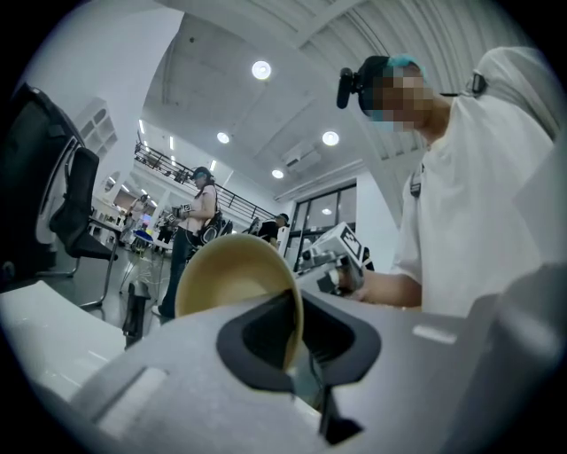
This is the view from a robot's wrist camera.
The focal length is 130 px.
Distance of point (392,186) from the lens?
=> 6.3 feet
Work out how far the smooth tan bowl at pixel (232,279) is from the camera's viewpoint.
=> 0.4 feet
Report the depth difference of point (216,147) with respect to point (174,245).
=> 14.6 feet
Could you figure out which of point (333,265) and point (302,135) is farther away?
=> Point (302,135)
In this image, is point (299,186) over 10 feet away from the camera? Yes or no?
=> Yes
